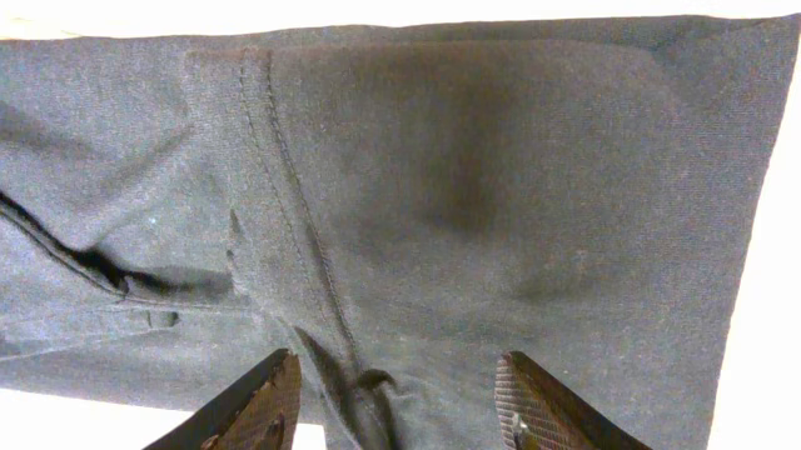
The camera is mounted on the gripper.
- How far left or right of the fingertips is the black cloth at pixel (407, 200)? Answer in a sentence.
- For the fingers to line up with the black cloth at pixel (407, 200), the hand should shift 0.3 cm to the right.
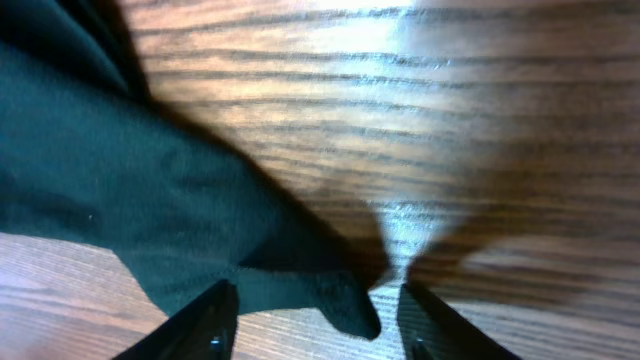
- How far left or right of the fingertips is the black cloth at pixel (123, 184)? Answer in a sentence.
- For the fingers to line up with the black cloth at pixel (123, 184), the hand should shift 7.4 cm to the left.
